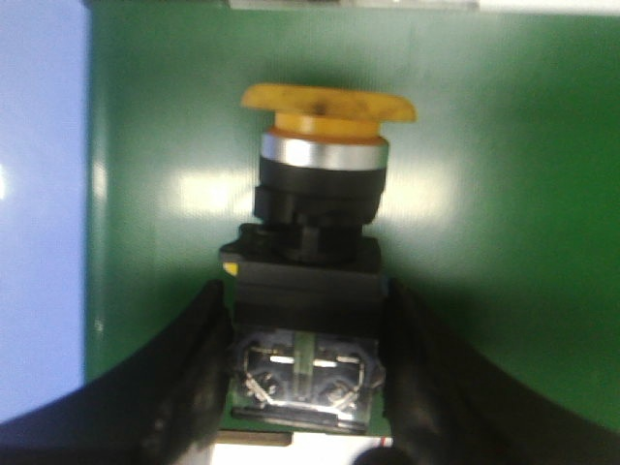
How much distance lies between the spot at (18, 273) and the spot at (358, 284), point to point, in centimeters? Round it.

My estimate is 13 centimeters.

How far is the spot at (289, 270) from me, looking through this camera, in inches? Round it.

The spot at (289, 270) sits about 4 inches away.

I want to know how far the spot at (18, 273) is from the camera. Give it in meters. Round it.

It's roughly 0.17 meters from the lens.

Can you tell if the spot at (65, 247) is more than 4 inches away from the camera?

yes

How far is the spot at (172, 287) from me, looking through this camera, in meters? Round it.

Approximately 0.17 meters.

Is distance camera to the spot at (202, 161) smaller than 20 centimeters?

yes

